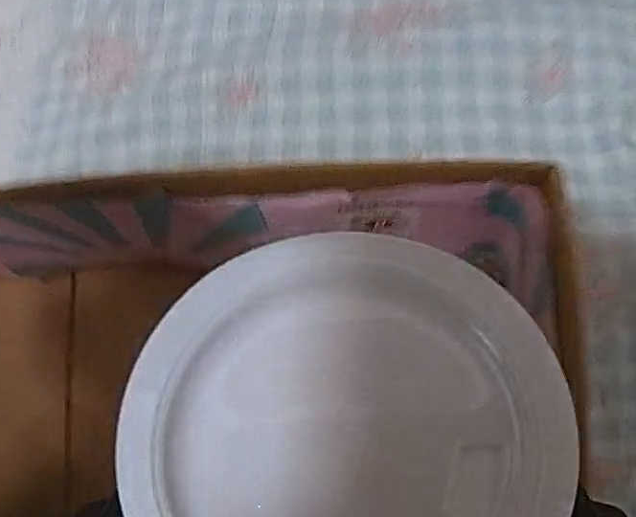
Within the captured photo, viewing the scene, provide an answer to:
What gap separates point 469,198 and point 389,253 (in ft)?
0.344

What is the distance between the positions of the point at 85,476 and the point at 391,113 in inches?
9.19

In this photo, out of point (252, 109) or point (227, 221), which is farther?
point (252, 109)

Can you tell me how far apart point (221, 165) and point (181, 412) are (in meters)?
0.217

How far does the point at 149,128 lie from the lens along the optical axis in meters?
0.302

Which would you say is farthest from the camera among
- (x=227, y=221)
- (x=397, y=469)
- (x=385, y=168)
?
(x=227, y=221)

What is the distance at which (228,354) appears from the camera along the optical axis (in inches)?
3.51

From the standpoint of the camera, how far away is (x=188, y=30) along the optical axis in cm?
31.4

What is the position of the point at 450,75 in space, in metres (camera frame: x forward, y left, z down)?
(0.280, -0.065, -0.092)

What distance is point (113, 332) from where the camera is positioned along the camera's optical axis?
27.7 centimetres

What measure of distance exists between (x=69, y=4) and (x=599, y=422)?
390 mm

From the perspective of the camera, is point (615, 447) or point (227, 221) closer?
point (227, 221)

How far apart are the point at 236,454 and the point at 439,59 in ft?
0.816

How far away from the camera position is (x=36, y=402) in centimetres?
27.4

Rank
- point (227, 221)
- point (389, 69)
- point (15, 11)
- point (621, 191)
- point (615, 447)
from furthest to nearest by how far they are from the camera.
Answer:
point (15, 11)
point (389, 69)
point (621, 191)
point (615, 447)
point (227, 221)

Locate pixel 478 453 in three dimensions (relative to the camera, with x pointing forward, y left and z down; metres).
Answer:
(0.080, -0.023, 0.028)

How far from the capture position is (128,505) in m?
0.081

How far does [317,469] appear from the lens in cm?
8.3

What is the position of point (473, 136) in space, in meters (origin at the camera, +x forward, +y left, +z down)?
(0.272, -0.074, -0.059)

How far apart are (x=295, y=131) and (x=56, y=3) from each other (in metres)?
0.204

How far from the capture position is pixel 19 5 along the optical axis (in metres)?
0.348

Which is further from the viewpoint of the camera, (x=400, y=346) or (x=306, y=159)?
(x=306, y=159)

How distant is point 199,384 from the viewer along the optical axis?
0.289ft
